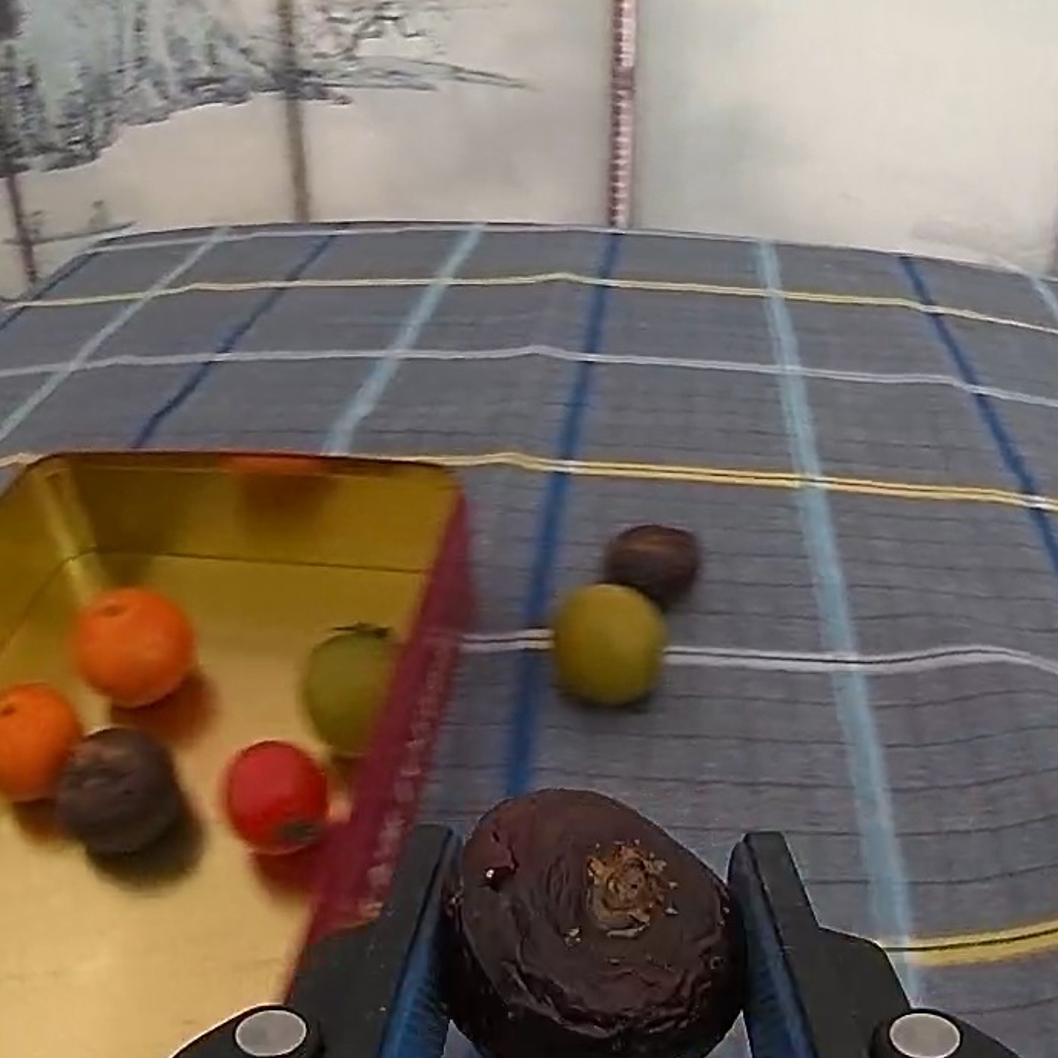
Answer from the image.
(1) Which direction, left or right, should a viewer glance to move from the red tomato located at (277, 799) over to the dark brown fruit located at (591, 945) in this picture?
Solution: right
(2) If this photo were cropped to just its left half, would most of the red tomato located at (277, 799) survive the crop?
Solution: yes
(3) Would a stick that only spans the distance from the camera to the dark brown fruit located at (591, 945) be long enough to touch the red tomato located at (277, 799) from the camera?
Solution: no
